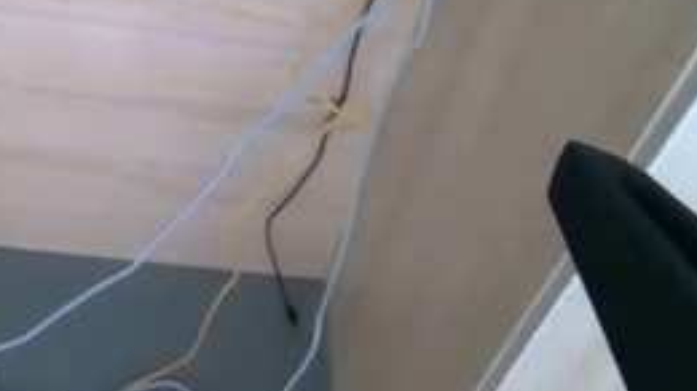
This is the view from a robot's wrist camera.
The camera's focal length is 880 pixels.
What's the distance from my viewpoint to point (400,162)? In inches, please. Return JSON.
=> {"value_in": 41.2}
What's the distance from my viewpoint to point (440,108)? In inches, please. Return JSON.
=> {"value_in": 37.0}
What's the distance from my viewpoint to point (371,322)? In inches, please. Return JSON.
=> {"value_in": 42.7}
